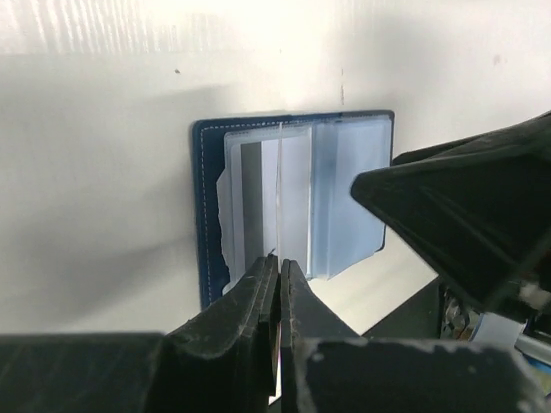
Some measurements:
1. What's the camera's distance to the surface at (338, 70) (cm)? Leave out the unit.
23.0
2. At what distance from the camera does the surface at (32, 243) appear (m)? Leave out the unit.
0.143
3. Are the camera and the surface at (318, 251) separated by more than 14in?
Nope.
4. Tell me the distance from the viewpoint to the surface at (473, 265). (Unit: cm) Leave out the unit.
15.4
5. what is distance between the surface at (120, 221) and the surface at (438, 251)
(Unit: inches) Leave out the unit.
5.3
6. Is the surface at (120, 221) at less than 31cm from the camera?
Yep.
